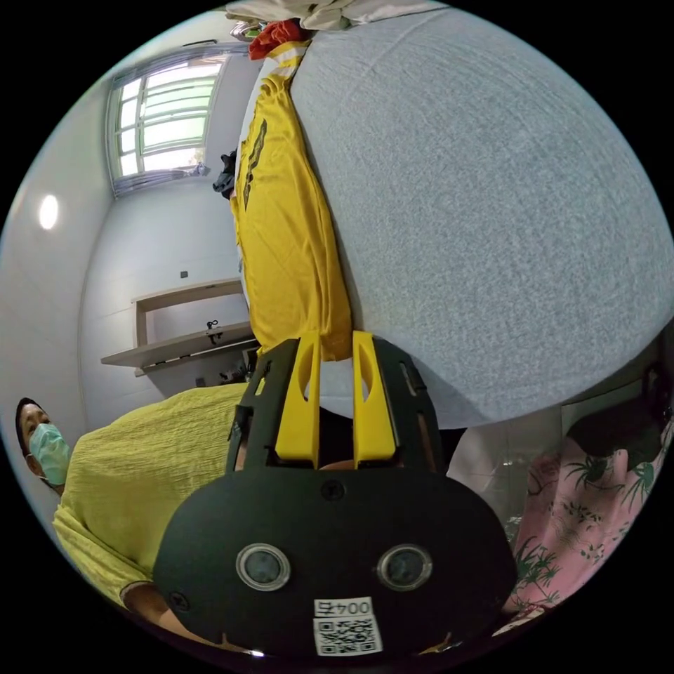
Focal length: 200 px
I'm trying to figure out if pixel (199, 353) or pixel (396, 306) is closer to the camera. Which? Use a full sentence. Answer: Checking pixel (199, 353) against pixel (396, 306), the one with less depth is pixel (396, 306).
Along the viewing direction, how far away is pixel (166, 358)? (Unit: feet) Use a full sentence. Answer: Along the camera's viewing axis, pixel (166, 358) is 6.9 feet out.
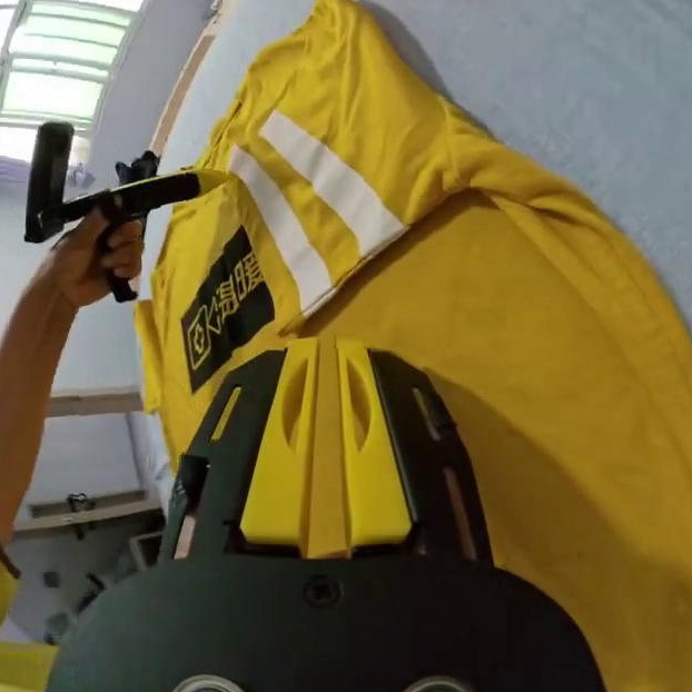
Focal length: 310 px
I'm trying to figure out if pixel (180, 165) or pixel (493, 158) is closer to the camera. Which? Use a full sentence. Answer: Checking pixel (180, 165) against pixel (493, 158), the one with less depth is pixel (493, 158).
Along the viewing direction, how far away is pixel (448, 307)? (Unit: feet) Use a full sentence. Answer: Along the camera's viewing axis, pixel (448, 307) is 0.6 feet out.
